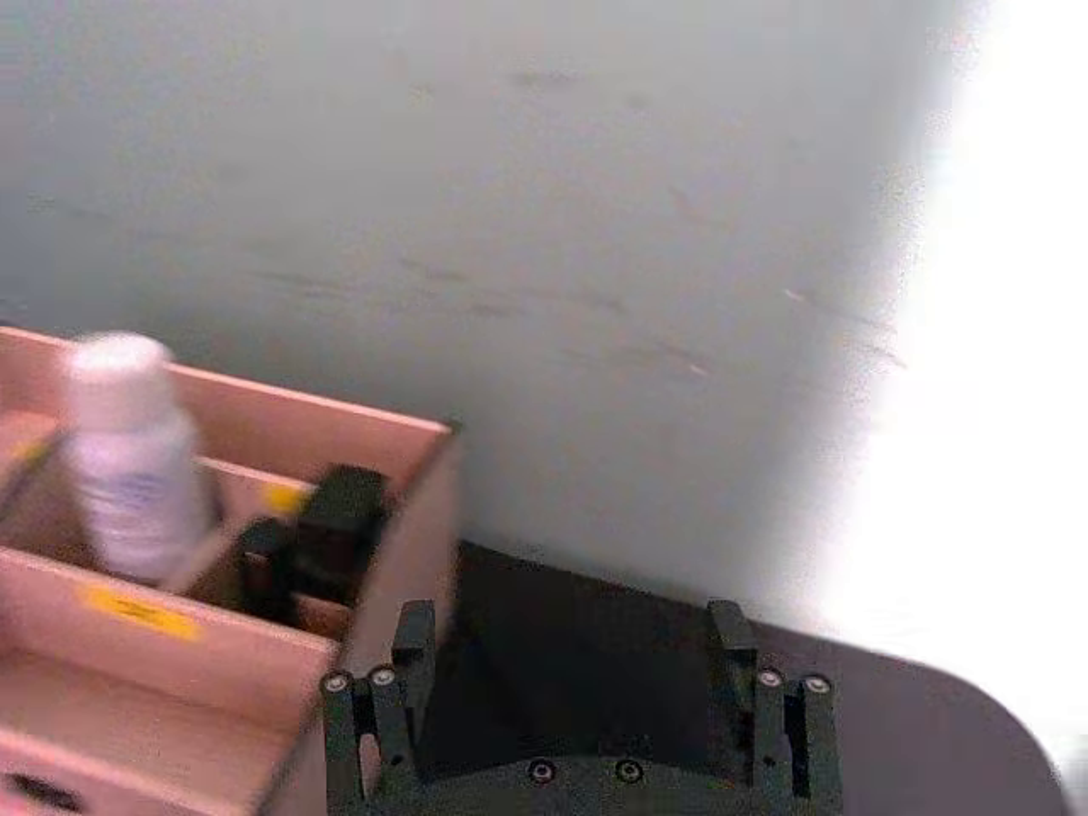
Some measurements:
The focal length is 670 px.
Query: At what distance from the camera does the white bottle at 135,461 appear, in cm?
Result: Depth: 25.2 cm.
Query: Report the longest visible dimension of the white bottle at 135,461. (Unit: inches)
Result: That's around 4.1 in.
